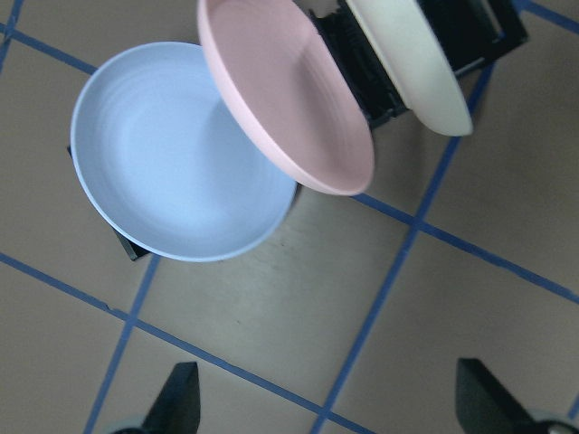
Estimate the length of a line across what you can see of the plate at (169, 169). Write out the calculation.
True span ~ 21.2 cm
Opposite edges: (104, 64), (236, 254)
Span in pixels = sqrt((236 - 104)**2 + (254 - 64)**2) = 231 px
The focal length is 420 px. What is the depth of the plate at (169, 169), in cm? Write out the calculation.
Depth = focal length * true span / span in pixels = 420 * 21.2 / 231 = 38.5 cm
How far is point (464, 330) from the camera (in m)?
0.421
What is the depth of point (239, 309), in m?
0.438
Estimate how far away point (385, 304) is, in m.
0.425
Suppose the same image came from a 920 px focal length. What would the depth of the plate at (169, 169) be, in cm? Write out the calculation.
Depth = focal length * true span / span in pixels = 920 * 21.2 / 231 = 84.4 cm
